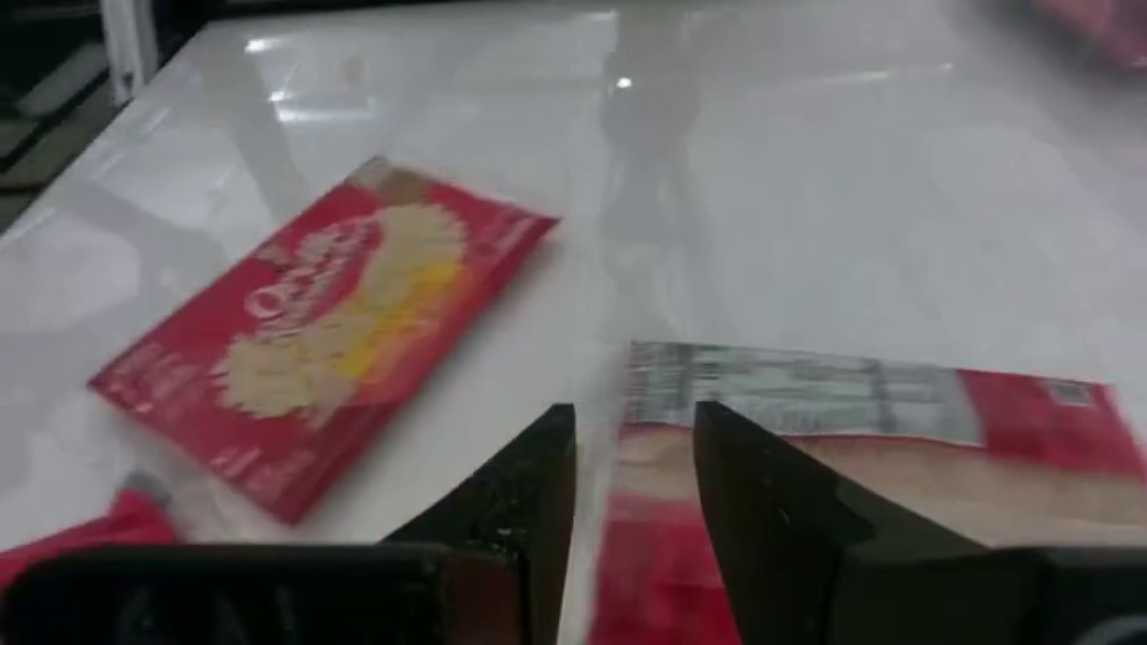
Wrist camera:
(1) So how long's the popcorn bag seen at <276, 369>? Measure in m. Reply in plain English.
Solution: The overall length of the popcorn bag seen at <276, 369> works out to 0.146 m.
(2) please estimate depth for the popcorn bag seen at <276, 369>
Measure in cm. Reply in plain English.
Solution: The popcorn bag seen at <276, 369> sits 20.4 cm from the camera.
